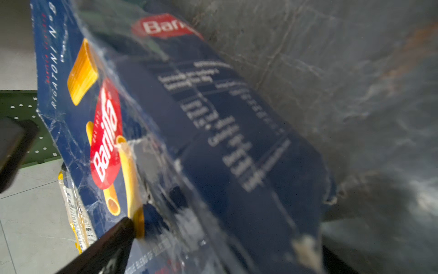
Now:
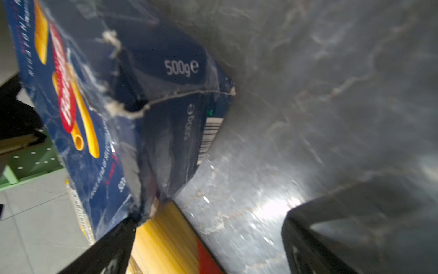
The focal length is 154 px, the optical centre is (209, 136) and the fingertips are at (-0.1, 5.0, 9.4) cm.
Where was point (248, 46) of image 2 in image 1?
[311, 106]
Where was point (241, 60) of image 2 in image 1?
[298, 117]
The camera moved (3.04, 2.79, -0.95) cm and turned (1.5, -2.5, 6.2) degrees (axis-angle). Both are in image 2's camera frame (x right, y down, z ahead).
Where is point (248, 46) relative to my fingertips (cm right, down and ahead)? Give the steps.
Match in image 1: (311, 106)
Lens distortion: small
Corrected for the turn = (311, 106) rotated by (-1.5, 2.5, -6.2) degrees = (317, 98)
Shift in x = 317 - 248 = 69 px
Pixels from centre = 317 - 209 = 108 px
Depth = (focal length * move right - pixels from centre * move ahead) / shift = (154 * 3.04 - 108 * (-0.95)) / 69 = (468.16 - (-102.6)) / 69 = 570.76 / 69 = 8.3 cm
Right of the camera ≈ 2.1 cm
Down from the camera ≈ -4.6 cm
From the fingertips = (right, down, depth) - fingertips = (2.1, -4.6, 8.3) - (-0.1, 5.0, 9.4) = (2.2, -9.6, -1.1) cm
Between the fingers? no
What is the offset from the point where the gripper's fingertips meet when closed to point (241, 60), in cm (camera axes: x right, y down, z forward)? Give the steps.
Match in image 1: (298, 117)
Lens distortion: small
Corrected for the turn = (298, 117) rotated by (-1.5, 2.5, -6.2) degrees = (304, 111)
Shift in x = 304 - 241 = 63 px
Pixels from centre = 304 - 209 = 95 px
Depth = (focal length * move right - pixels from centre * move ahead) / shift = (154 * 3.04 - 95 * (-0.95)) / 63 = (468.16 - (-90.25)) / 63 = 558.41 / 63 = 8.9 cm
Right of the camera ≈ 1.8 cm
Down from the camera ≈ -4.2 cm
From the fingertips = (right, down, depth) - fingertips = (1.8, -4.2, 8.9) - (-0.1, 5.0, 9.4) = (1.9, -9.2, -0.5) cm
Between the fingers? no
